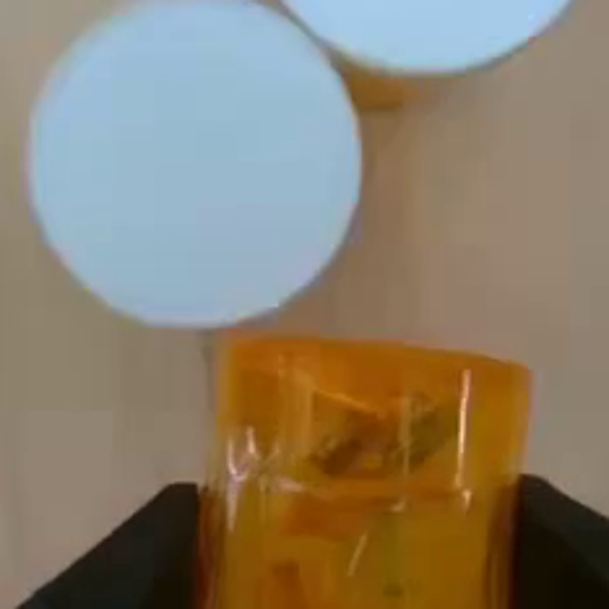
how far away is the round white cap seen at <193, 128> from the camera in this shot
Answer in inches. Looks like 4.3 inches.
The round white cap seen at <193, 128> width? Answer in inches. Looks like 1.7 inches.
